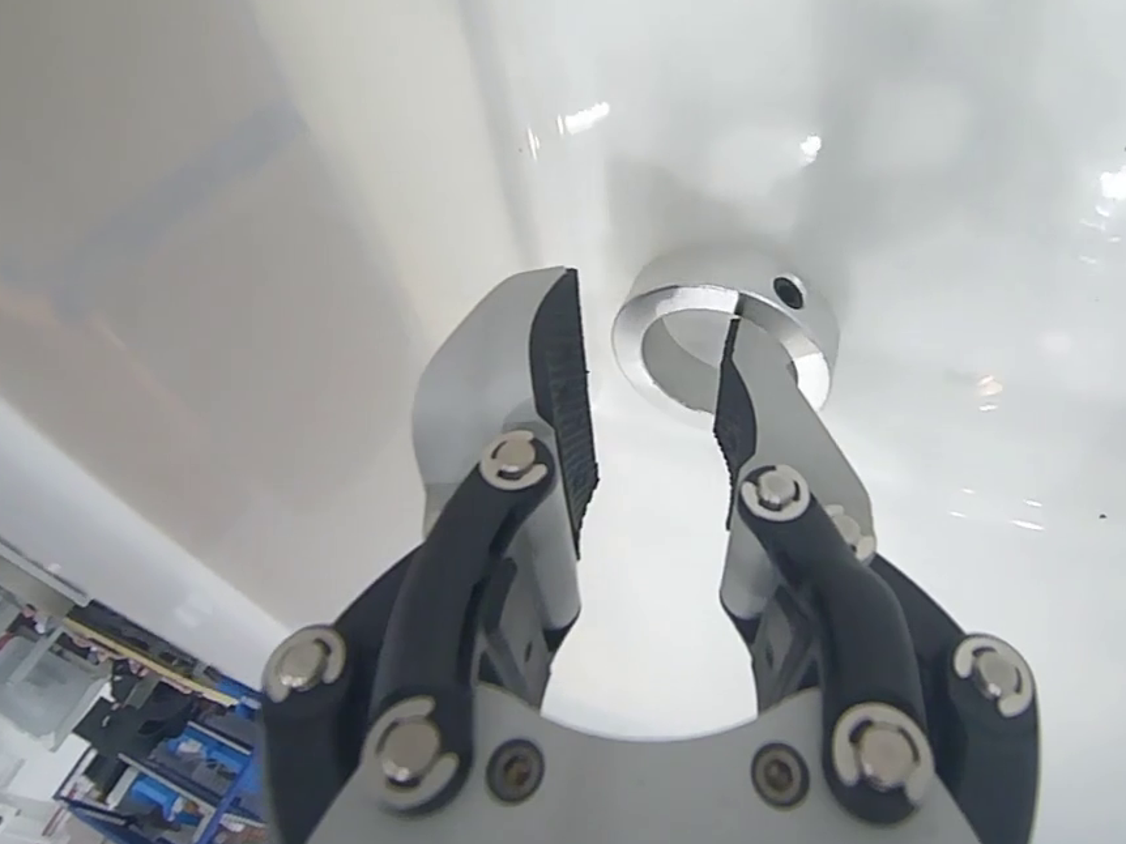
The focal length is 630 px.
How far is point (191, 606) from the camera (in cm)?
8.0
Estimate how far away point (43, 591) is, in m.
2.956
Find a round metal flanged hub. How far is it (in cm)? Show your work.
Location: (678, 311)
Edges: (612, 340), (836, 322)
Apparent size = √((836 - 612)² + (340 - 322)²) = 225 px
Real size ≈ 4.9 cm
Distance = focal length · real size / apparent size = 630 · 4.9 / 225 = 13.7 cm
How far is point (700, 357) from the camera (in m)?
0.150
